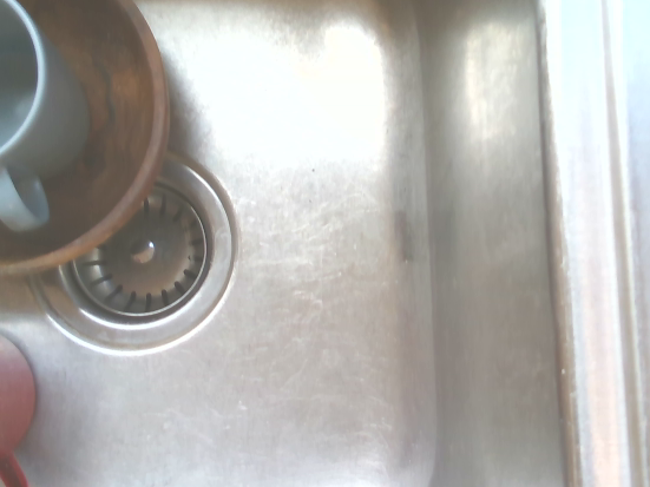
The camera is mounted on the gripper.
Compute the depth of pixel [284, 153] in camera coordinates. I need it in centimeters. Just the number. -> 36.5
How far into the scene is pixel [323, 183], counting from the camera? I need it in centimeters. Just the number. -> 36.5
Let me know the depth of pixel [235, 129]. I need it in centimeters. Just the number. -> 36.5
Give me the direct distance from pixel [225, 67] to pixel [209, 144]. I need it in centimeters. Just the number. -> 4.0
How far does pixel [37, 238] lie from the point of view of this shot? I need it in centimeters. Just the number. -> 34.2
